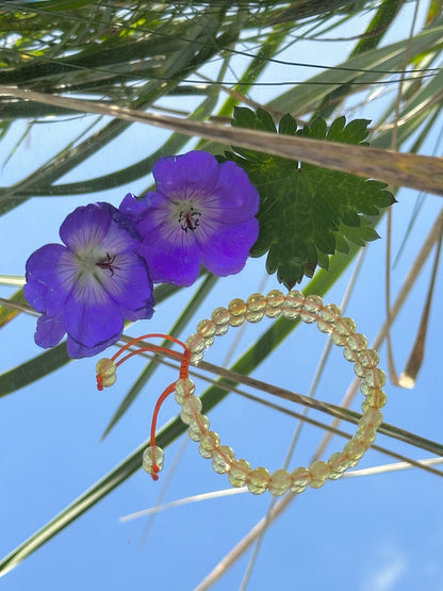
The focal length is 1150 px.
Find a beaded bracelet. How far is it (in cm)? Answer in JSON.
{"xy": [201, 422], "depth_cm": 40.1}
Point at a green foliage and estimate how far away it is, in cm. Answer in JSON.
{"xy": [308, 199], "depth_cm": 38.0}
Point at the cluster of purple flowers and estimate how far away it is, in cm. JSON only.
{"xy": [140, 251], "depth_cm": 38.1}
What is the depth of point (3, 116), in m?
0.390
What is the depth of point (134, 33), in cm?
37.9
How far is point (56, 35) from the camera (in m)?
0.379
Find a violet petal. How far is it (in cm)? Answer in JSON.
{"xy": [230, 247], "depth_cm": 38.6}
